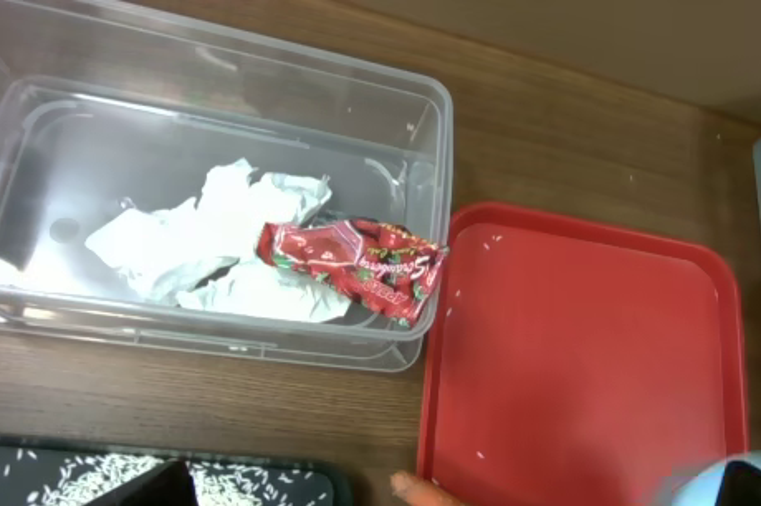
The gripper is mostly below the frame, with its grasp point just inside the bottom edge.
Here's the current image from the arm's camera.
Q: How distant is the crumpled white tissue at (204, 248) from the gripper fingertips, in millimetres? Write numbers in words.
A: Three hundred twenty-nine millimetres.
